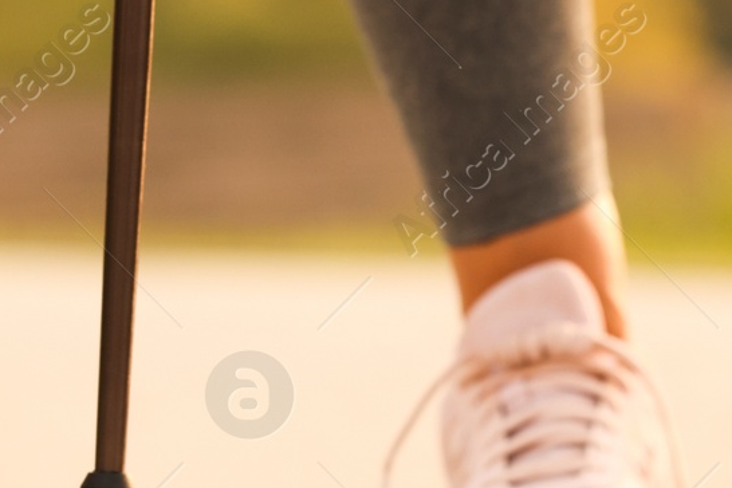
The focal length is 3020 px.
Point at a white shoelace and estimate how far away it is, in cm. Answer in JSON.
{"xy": [547, 413], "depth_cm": 126.1}
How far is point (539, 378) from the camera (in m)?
1.265
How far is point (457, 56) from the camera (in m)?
1.298
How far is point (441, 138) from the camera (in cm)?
129.2
